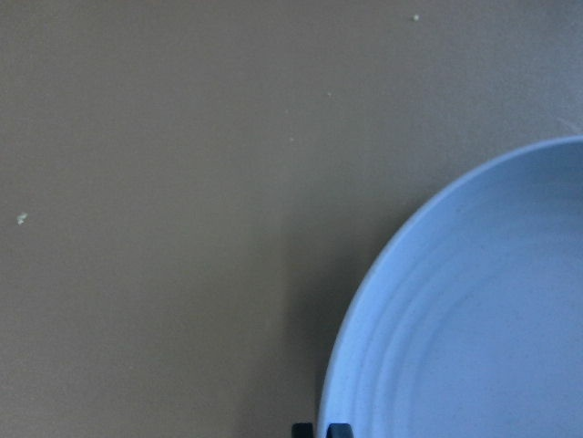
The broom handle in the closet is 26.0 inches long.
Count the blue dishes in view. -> There is one blue dish in view.
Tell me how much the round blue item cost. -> The photo can't show what the blue item cost, so I can't tell.
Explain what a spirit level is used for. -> A spirit level is used to check whether a surface is perfectly horizontal or vertical.
Tell me how far it is between the surface at 236,340 and the plate near 474,310. I need it in cm. -> about 9.9 centimetres
The surface at 523,396 from the surface at 342,408, distance? I need it in cm. -> about 7.7 centimetres
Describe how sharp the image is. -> The image is soft and somewhat blurry, with little fine detail.
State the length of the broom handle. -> The broom handle is 26.0 inches long.
How far are the surface at 465,123 and the surface at 476,106 from each other? I need it in cm. -> about 0.9 centimetres
